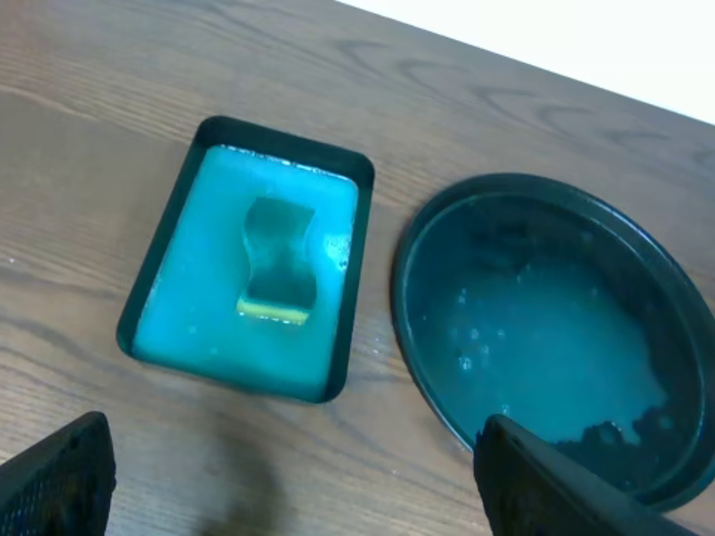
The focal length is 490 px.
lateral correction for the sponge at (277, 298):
left
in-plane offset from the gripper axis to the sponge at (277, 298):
0.016 metres left, 0.138 metres down
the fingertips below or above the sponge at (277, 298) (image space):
below
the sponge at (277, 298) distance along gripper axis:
0.299 metres
